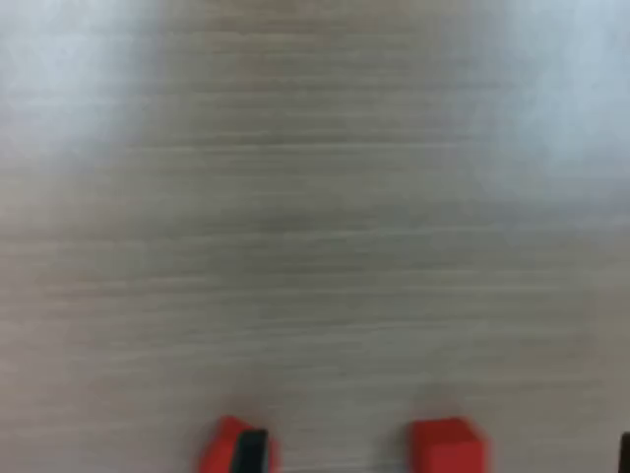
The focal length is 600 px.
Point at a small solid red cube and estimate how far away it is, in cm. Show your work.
Location: (447, 445)
Opposite edges: (410, 445), (485, 445)
Apparent span = 485 - 410 = 75 px
True span: about 3.3 cm
Distance from the camera = focal length * true span / apparent span = 600 * 3.3 / 75 = 26.4 cm
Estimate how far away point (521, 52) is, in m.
0.261
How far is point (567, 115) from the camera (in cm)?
26.6
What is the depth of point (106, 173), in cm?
24.4
